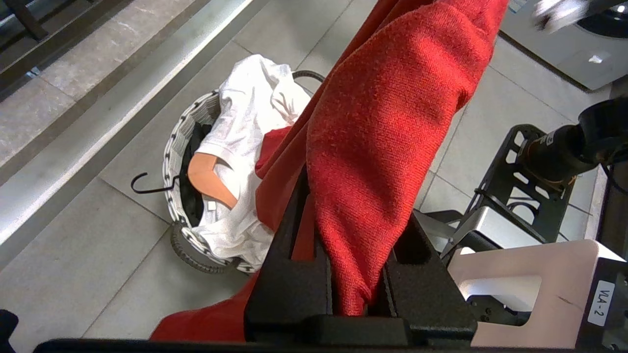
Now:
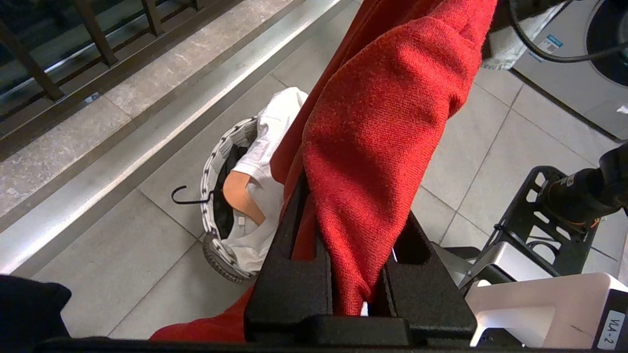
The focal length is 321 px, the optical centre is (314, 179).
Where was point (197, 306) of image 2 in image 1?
[178, 293]
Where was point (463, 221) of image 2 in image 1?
[443, 183]
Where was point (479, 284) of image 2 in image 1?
[462, 252]
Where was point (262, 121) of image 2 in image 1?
[224, 95]
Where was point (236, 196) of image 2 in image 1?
[203, 180]
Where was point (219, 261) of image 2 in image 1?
[189, 250]
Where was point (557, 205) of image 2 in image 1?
[536, 165]
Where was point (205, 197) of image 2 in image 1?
[169, 183]
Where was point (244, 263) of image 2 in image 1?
[218, 250]
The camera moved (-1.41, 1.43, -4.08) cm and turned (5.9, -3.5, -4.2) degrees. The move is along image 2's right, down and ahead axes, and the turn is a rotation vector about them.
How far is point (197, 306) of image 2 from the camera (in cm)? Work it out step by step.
In image 1: (178, 293)
Lens distortion: small
With the camera's turn undone = (178, 293) rotated by (-5.9, 3.5, 4.2) degrees = (186, 318)
Shift in y = 318 - 306 = 12 px
Pixels from centre = 318 - 179 = 139 px
Depth = (focal length * move down - pixels from centre * move ahead) / shift = (321 * 1.43 - 139 * (-4.08)) / 12 = (459.03 - (-567.12)) / 12 = 1026.15 / 12 = 85.5 cm
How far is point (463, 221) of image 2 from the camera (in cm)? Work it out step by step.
In image 1: (443, 183)
Lens distortion: small
With the camera's turn undone = (443, 183) rotated by (-5.9, 3.5, 4.2) degrees = (466, 227)
Shift in y = 227 - 221 = 6 px, too small to triangulate
Estimated depth ~ 114.3 cm
